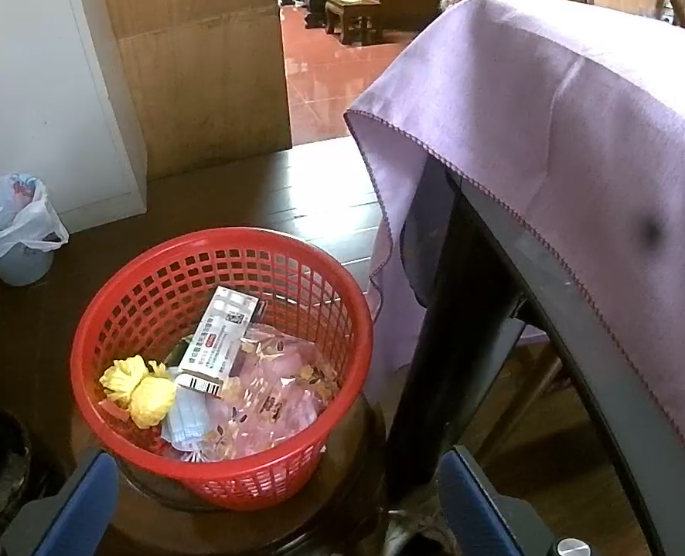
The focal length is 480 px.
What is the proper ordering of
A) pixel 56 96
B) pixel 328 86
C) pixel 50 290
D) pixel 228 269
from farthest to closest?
pixel 328 86 → pixel 50 290 → pixel 56 96 → pixel 228 269

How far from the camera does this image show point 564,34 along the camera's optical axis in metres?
0.178

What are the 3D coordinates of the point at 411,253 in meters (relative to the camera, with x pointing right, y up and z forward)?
(0.052, 0.019, 0.359)

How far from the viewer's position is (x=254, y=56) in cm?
142.3

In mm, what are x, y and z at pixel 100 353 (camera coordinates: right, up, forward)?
(-179, -54, 317)

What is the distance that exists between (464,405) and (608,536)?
21.67 inches

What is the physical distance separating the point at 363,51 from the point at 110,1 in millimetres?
1798

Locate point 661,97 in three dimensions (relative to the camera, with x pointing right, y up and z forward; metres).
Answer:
(0.122, 0.070, 0.141)

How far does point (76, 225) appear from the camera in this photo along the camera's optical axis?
1221 millimetres

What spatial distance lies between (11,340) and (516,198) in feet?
3.840

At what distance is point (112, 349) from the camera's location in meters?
0.336

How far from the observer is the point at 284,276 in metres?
0.389

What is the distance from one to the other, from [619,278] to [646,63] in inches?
4.18

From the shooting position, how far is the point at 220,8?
1.268 meters

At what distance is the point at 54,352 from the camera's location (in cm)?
94.4

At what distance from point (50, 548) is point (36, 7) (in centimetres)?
115.2

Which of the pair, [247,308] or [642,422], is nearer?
[642,422]

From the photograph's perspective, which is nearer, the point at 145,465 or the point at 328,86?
the point at 145,465

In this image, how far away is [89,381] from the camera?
0.932 feet

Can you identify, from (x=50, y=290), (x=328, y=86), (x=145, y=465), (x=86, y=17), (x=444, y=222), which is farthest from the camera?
(x=328, y=86)

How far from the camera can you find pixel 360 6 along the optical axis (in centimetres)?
277.1

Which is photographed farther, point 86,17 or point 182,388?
point 86,17

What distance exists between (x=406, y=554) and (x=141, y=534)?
319 millimetres
